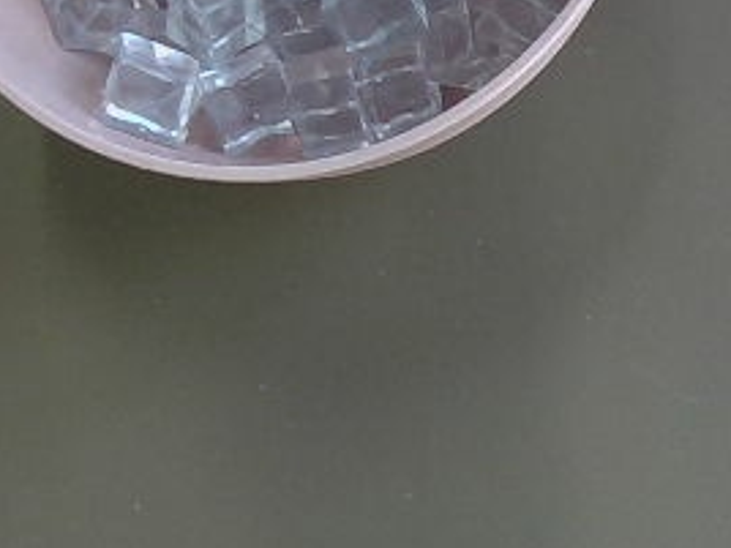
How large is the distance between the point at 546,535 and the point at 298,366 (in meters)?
0.093

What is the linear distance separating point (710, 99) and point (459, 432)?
5.07 inches

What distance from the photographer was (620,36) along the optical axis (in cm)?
38.8

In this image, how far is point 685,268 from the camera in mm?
375

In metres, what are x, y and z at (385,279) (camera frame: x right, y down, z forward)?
(0.007, 0.002, 0.398)

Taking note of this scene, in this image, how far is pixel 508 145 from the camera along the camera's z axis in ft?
1.290

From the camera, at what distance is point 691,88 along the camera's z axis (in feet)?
1.250

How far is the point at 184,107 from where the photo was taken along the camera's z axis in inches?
14.00

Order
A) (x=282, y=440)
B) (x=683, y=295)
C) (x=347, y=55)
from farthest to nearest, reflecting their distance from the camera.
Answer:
1. (x=282, y=440)
2. (x=683, y=295)
3. (x=347, y=55)

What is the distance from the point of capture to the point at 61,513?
415mm

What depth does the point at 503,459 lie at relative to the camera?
1.257 feet

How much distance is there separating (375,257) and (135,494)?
106mm

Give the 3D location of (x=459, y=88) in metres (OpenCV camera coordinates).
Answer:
(0.025, -0.050, 0.342)

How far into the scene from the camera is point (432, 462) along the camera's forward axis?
0.388 meters

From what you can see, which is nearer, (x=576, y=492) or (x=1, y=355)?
(x=576, y=492)

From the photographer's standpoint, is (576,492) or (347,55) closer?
(347,55)

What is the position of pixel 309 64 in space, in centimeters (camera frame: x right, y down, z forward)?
(-1.5, -5.8, 35.4)

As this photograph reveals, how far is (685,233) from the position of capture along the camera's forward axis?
37.7 cm

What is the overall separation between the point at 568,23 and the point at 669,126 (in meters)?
0.092

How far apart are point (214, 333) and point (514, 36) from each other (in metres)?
0.142

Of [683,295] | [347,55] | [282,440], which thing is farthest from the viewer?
[282,440]

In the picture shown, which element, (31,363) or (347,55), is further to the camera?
(31,363)

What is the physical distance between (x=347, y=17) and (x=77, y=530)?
184mm
